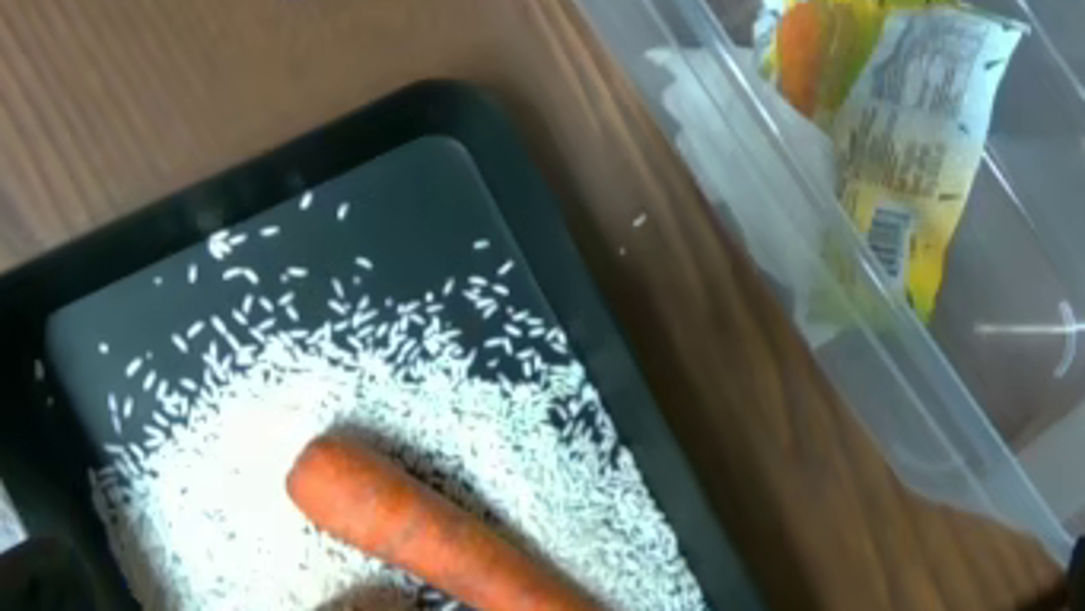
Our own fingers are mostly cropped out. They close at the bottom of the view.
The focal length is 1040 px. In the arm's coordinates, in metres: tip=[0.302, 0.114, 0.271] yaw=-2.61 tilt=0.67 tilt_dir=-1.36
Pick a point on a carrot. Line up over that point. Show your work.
Carrot: at (357, 491)
Spot straight below the gripper: (386, 447)
Gap right in the picture ≈ -0.010 m
Gap up in the picture ≈ -0.013 m
Picture right, in the arm's axes = (cos(yaw), sin(yaw)) = (cos(-2.61), sin(-2.61)) = (-0.862, -0.507)
Picture up, in the arm's axes = (-sin(yaw), cos(yaw)) = (0.507, -0.862)
Move = gap right × picture right + gap up × picture up = -0.010 × (-0.862, -0.507) + (-0.013) × (0.507, -0.862) = (0.002, 0.016) m
Goal = tip + move = (0.302, 0.114) + (0.002, 0.016) = (0.304, 0.130) m
Length of the move = √(0.002² + 0.016²) = 0.016 m
Already lined up (within 0.02 m)? 0.016 < 0.02, so yes
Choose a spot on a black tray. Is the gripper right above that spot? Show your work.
Black tray: at (46, 428)
Spot straight below the gripper: (386, 447)
Gap right in the picture ≈ -0.111 m
Gap up in the picture ≈ 0.005 m
Picture right, in the arm's axes = (cos(yaw), sin(yaw)) = (cos(-2.61), sin(-2.61)) = (-0.862, -0.507)
Picture up, in the arm's axes = (-sin(yaw), cos(yaw)) = (0.507, -0.862)
Move = gap right × picture right + gap up × picture up = -0.111 × (-0.862, -0.507) + 0.005 × (0.507, -0.862) = (0.098, 0.052) m
Goal = tip + move = (0.302, 0.114) + (0.098, 0.052) = (0.400, 0.166) m
Length of the move = √(0.098² + 0.052²) = 0.111 m
Lined up (within 0.02 m)? 0.111 ≥ 0.02, so no
